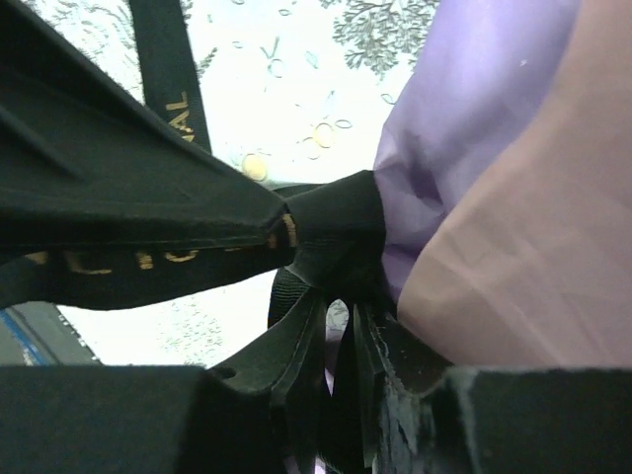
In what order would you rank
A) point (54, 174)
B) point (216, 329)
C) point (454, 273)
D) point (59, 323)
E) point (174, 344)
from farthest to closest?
point (59, 323) > point (174, 344) > point (216, 329) > point (454, 273) > point (54, 174)

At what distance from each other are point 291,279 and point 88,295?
6.7cm

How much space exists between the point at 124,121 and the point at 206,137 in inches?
3.99

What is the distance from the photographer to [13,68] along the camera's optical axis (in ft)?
0.303

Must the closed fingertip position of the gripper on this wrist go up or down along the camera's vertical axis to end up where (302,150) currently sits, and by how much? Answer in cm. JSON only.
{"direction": "up", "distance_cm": 5.5}

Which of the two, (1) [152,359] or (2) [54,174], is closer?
(2) [54,174]

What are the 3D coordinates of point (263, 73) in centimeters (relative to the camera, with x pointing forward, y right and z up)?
(17.0, -2.1, 6.5)

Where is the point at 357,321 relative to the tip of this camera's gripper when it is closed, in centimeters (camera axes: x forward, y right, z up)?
(-2.5, 0.4, -0.5)

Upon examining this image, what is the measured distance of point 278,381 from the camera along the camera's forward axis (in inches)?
2.72

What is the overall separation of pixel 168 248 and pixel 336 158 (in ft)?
0.321

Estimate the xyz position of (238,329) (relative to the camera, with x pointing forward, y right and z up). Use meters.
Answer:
(0.223, -0.040, -0.048)

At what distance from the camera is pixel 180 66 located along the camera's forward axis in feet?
0.615

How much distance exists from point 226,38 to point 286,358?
14.0 cm

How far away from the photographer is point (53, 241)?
0.071m

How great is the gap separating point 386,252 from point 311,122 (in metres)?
0.069

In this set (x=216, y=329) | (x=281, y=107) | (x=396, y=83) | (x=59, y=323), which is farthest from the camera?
(x=59, y=323)

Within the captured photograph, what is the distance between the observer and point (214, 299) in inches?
8.83

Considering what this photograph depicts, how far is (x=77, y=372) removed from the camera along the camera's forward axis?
3.5 centimetres

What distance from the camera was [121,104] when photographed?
0.093 m

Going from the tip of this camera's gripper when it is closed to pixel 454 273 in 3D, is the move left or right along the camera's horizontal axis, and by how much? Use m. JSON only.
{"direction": "right", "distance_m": 0.032}

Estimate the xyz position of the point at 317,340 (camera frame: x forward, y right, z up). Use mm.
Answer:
(110, 1, -27)

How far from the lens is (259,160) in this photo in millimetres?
184

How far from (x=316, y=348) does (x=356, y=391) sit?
2.5 cm

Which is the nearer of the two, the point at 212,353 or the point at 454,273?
the point at 454,273

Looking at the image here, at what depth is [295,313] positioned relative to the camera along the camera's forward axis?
11.4 centimetres

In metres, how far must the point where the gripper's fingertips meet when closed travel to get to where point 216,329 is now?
0.107
